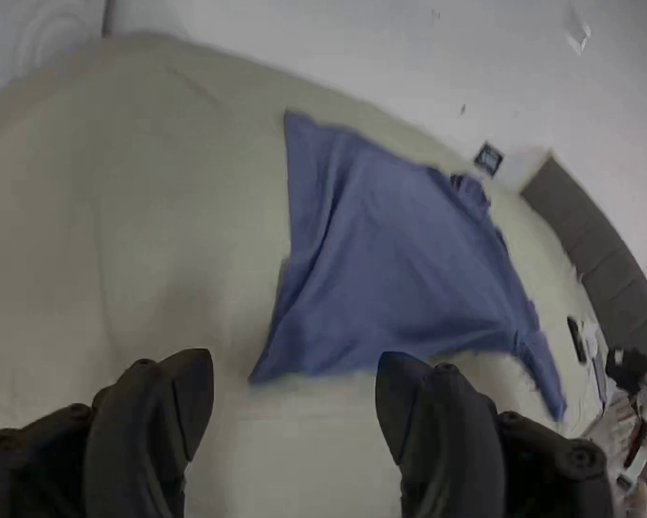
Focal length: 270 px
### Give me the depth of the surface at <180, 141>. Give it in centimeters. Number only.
31.6

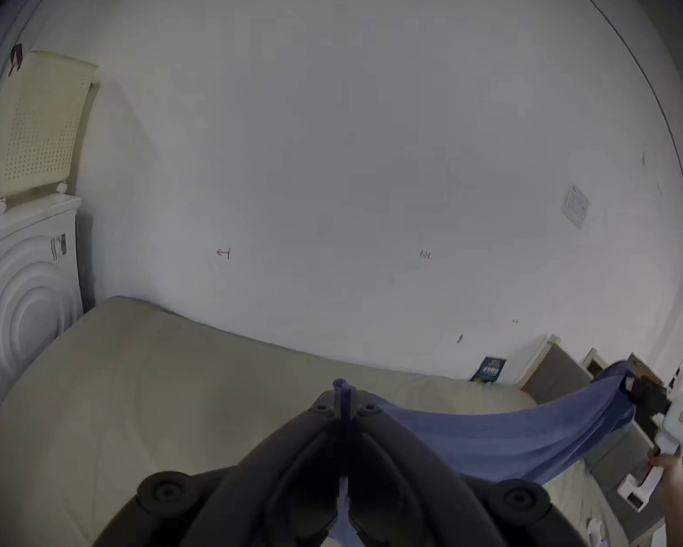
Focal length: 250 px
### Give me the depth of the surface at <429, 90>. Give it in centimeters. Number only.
63.5

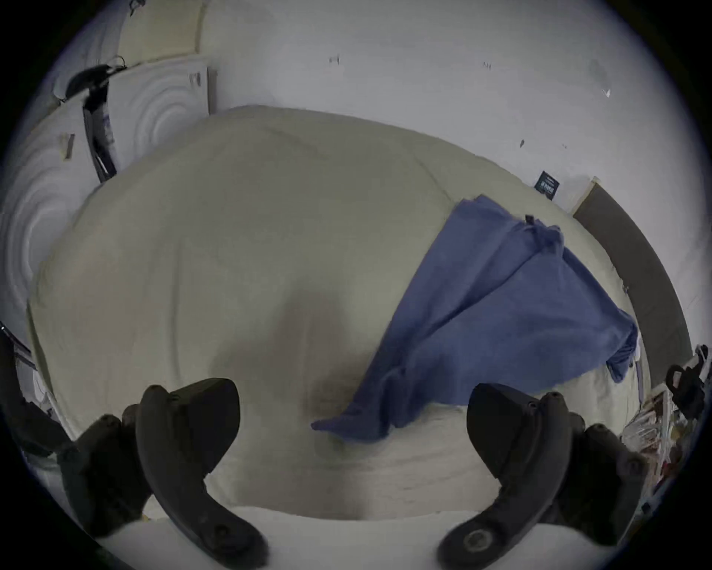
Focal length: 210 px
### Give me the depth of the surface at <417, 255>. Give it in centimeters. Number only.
22.1

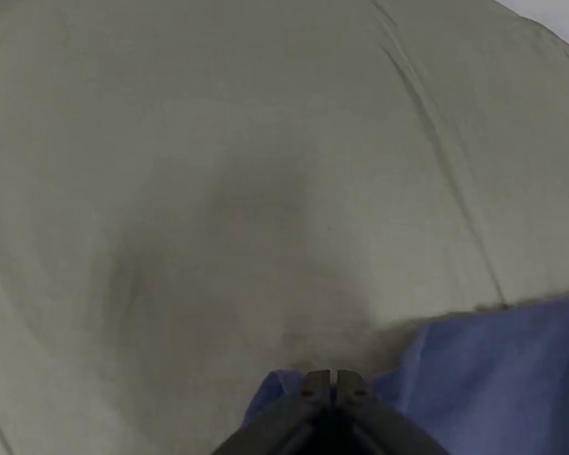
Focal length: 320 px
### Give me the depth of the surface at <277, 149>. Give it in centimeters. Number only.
18.0

